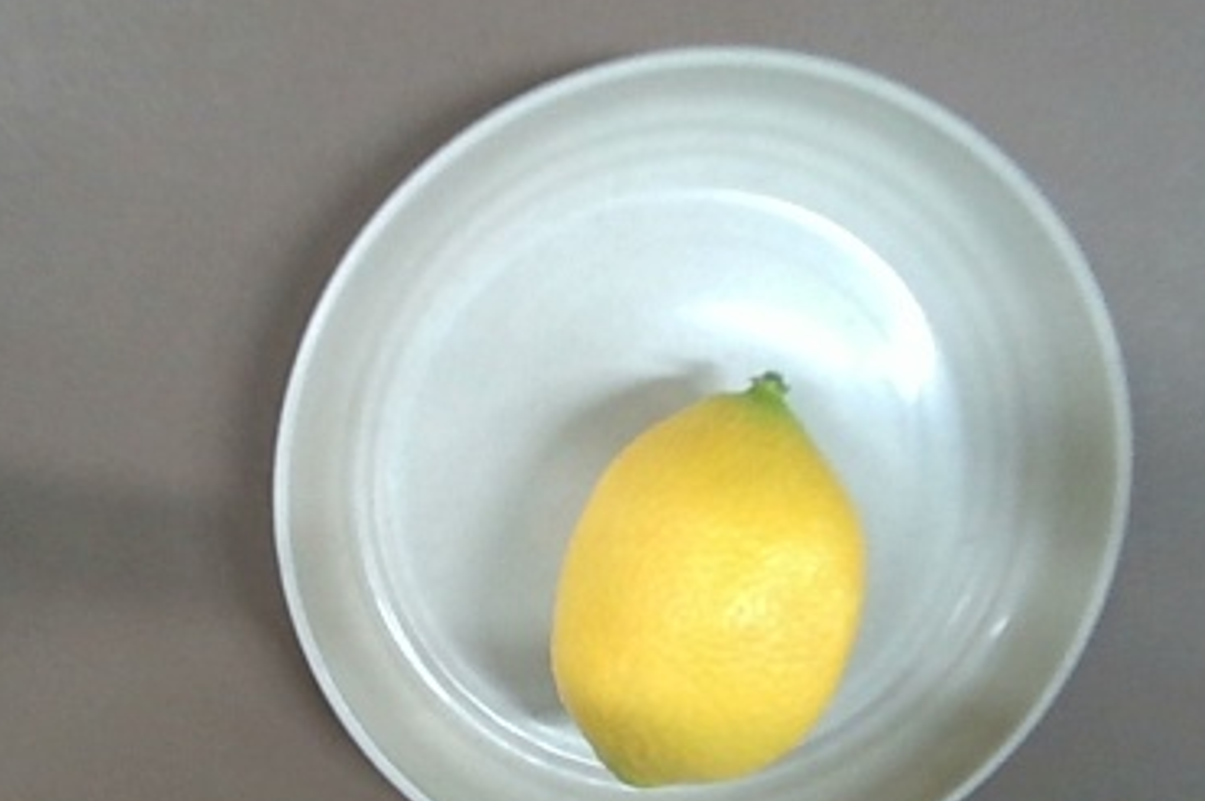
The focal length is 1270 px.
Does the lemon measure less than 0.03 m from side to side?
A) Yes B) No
B) No
